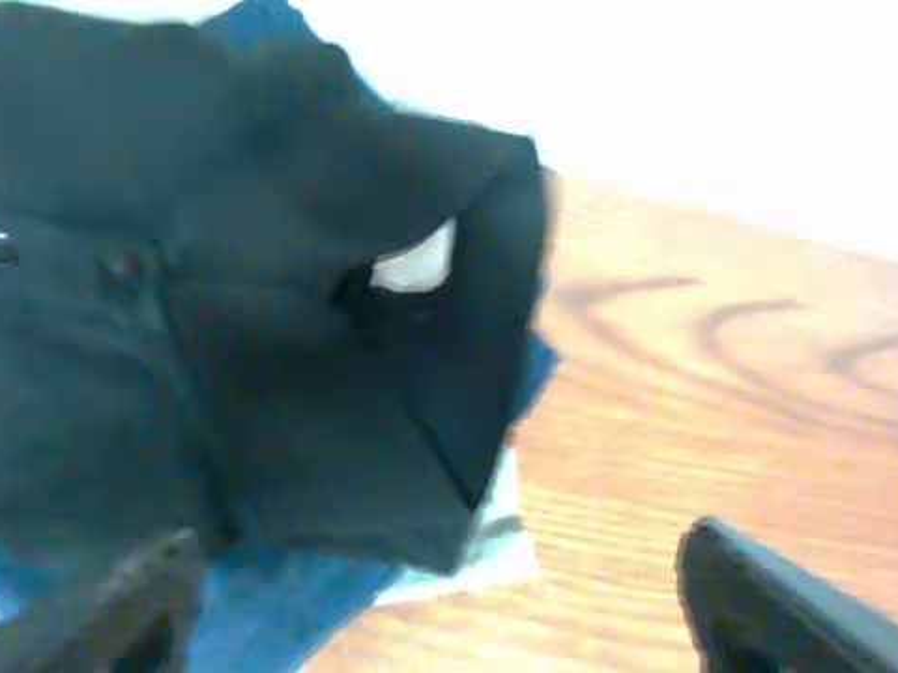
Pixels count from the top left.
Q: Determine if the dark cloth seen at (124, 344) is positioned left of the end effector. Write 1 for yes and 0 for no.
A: 1
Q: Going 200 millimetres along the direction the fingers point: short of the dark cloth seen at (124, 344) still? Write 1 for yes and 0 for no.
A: 0
